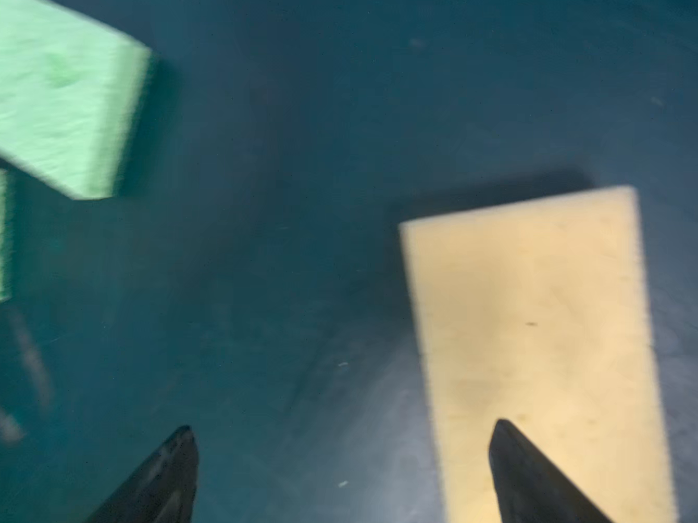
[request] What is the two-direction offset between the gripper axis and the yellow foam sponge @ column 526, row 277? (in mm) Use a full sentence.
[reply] To center the yellow foam sponge @ column 526, row 277 on the tool axis, the gripper moves 65 millimetres right and 25 millimetres up.
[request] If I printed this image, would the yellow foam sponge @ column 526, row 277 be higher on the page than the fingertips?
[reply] Yes.
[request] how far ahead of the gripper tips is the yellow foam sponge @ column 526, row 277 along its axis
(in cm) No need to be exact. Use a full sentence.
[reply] Only counting the approach direction, the yellow foam sponge @ column 526, row 277 is forward of the fingertip plane by 4 centimetres.
